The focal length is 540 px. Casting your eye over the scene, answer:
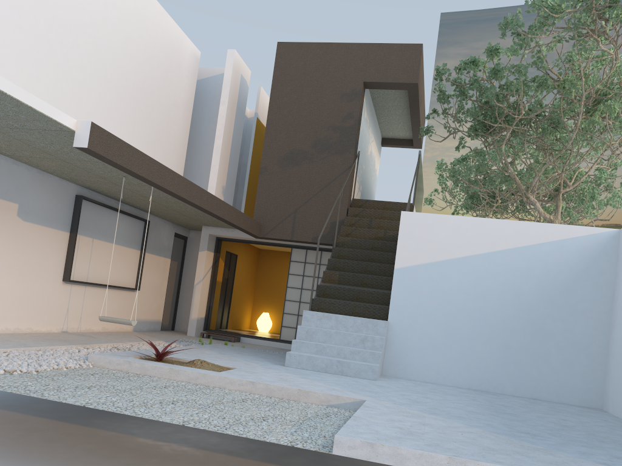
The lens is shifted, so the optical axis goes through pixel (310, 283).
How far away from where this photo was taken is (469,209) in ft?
50.5

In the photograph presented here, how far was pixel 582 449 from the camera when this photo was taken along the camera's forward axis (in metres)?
3.85

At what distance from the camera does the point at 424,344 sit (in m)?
7.11

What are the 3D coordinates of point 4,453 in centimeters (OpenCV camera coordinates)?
(-252, 140, 440)

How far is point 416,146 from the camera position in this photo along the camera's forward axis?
13.0m

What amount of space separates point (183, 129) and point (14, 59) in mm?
4368

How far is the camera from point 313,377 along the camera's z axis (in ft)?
19.8

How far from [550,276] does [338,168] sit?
438cm

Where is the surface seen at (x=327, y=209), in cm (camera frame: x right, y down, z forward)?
(29, -136, 975)

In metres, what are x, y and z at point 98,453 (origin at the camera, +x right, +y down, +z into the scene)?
(-1.87, 1.50, 4.72)

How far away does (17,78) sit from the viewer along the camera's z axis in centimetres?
659

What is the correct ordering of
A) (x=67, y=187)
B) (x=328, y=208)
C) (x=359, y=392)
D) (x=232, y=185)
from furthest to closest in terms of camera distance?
(x=232, y=185) → (x=328, y=208) → (x=67, y=187) → (x=359, y=392)

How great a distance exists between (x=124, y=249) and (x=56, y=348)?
3.32 m

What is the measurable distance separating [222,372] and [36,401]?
2588 mm

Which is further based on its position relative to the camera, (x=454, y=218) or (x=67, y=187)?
(x=67, y=187)

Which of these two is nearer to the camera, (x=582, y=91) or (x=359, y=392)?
(x=359, y=392)

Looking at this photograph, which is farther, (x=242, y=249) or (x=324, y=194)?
(x=242, y=249)

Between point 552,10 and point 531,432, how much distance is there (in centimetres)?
494

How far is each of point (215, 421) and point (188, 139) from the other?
30.3 ft

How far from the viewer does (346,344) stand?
6.97 m

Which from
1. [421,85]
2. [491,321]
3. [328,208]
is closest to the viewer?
[491,321]

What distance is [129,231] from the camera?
9.28 metres

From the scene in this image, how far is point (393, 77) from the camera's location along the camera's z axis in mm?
9675
